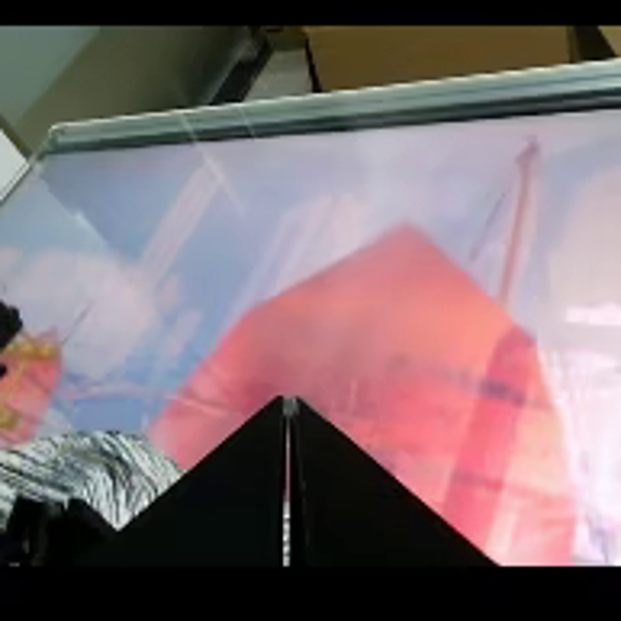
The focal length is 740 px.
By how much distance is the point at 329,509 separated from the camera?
106 millimetres

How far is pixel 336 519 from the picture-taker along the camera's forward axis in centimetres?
10.2

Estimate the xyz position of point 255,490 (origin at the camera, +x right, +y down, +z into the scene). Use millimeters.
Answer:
(-9, 29, 117)

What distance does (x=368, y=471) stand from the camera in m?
0.115

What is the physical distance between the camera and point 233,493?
107mm

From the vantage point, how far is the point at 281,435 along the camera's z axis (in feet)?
0.426

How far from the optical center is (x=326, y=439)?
12.8 centimetres

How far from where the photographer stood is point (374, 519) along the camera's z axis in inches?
4.09

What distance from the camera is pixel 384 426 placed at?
0.654 meters

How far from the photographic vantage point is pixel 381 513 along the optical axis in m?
0.107
